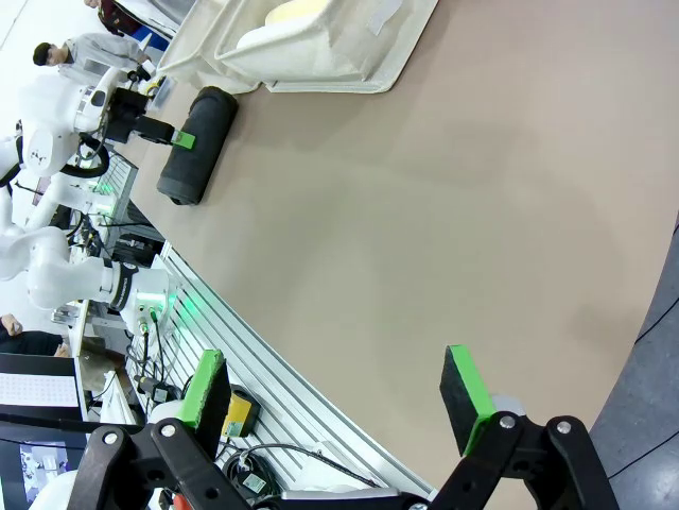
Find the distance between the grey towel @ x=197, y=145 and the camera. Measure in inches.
23.8 in
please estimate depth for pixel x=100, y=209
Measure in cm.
173.4 cm
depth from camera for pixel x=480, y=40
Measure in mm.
342 mm
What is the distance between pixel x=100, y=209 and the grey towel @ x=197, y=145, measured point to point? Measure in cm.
152.2 cm
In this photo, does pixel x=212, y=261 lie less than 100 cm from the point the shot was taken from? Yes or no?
yes
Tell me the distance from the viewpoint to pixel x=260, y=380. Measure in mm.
669 mm
